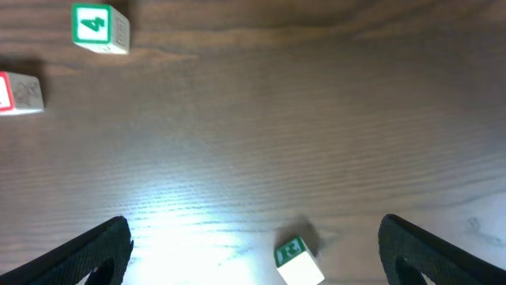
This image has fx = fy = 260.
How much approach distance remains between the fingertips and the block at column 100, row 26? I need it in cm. 13.8
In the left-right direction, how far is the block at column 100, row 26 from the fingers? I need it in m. left 0.114
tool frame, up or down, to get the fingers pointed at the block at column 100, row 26 up
